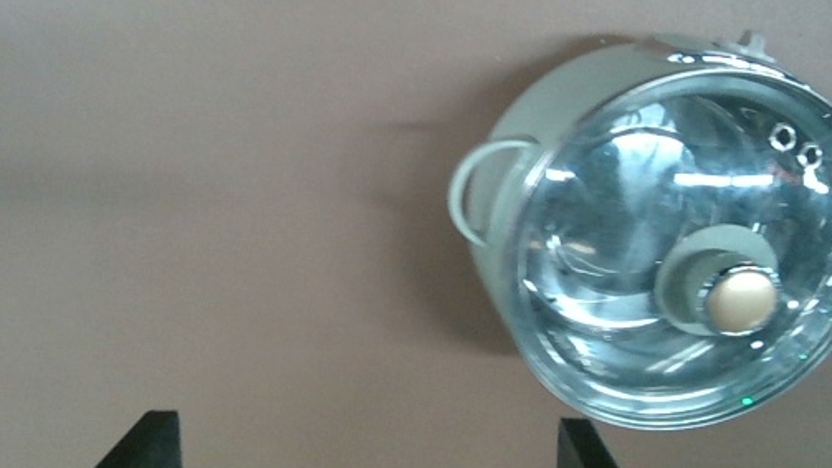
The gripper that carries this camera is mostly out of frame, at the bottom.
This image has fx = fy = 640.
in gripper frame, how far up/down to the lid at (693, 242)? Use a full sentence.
The gripper's vertical error to the lid at (693, 242), expressed in its own frame, is 1.1 inches up.
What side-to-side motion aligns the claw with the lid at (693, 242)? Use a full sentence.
Measured left/right from the fingertips, the lid at (693, 242) sits 6.6 inches right.
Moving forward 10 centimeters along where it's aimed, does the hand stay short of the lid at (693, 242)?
yes
